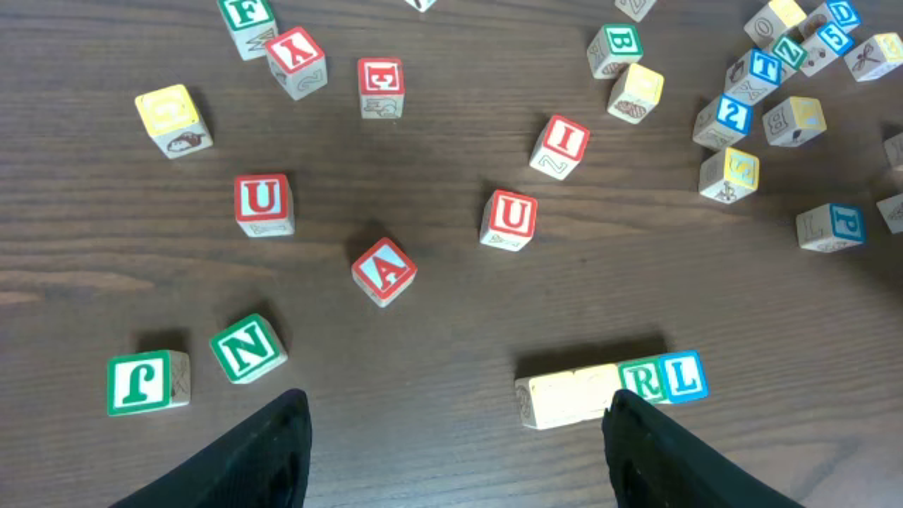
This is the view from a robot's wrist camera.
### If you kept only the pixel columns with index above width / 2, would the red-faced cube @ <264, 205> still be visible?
no

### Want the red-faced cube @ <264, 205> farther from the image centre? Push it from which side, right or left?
right

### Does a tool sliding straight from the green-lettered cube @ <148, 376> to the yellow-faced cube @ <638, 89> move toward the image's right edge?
yes

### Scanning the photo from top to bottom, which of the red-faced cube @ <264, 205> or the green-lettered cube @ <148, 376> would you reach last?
the green-lettered cube

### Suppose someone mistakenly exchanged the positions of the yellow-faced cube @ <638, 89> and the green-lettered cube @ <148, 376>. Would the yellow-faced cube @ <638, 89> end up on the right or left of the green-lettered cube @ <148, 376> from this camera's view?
left

